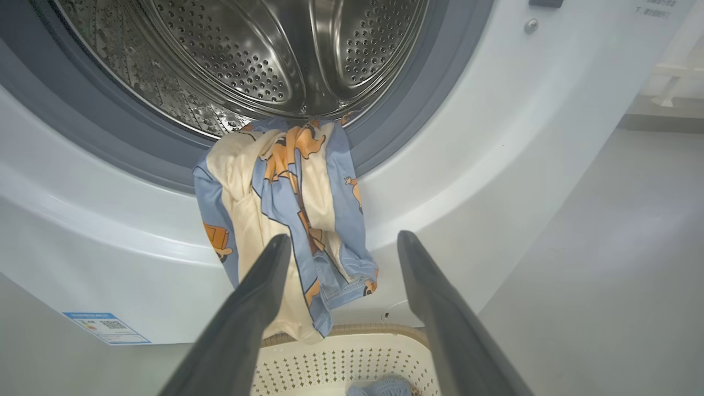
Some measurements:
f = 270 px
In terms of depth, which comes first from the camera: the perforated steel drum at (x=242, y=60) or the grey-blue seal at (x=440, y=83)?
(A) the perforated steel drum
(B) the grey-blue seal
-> B
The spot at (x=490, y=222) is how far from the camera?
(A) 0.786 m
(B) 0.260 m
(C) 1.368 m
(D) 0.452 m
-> B
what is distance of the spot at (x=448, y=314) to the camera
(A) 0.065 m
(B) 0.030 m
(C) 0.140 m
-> A
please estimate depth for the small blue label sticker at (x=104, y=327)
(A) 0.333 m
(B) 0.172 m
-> A
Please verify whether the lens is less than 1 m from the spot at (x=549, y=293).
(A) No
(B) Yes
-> B
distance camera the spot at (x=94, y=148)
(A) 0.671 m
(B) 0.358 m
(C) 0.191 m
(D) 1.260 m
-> C
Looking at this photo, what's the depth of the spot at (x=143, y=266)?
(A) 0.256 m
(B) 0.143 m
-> A
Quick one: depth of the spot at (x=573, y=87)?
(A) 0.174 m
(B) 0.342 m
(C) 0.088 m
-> A
